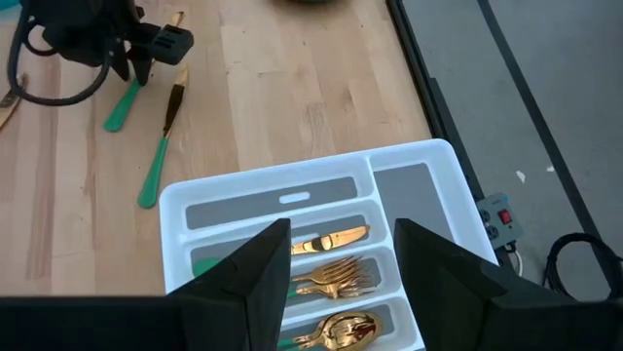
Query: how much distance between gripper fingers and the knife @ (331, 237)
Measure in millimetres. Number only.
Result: 311
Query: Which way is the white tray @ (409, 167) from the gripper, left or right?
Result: right
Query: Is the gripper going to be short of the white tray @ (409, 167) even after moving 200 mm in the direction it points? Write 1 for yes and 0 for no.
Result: 1
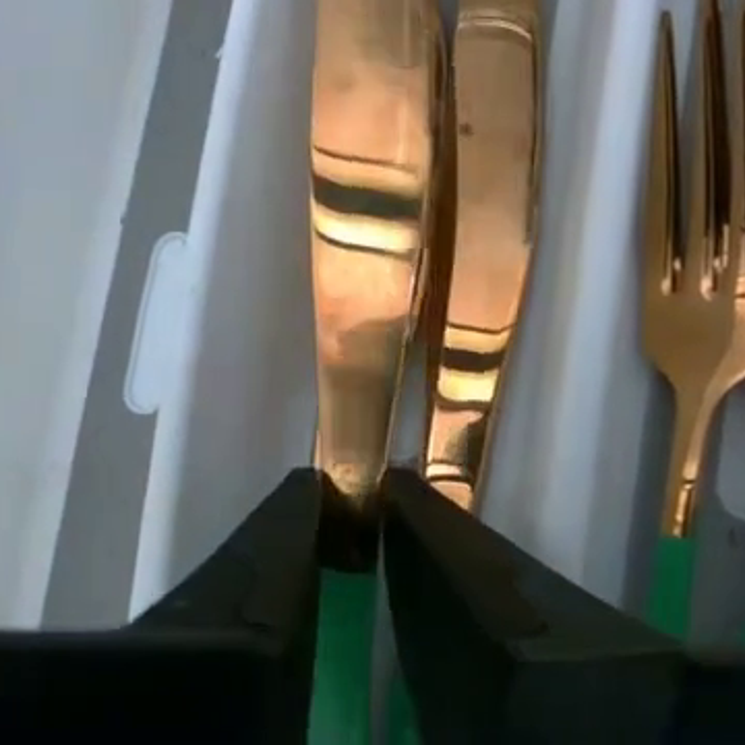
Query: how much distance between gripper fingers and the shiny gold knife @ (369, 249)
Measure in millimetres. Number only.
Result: 39
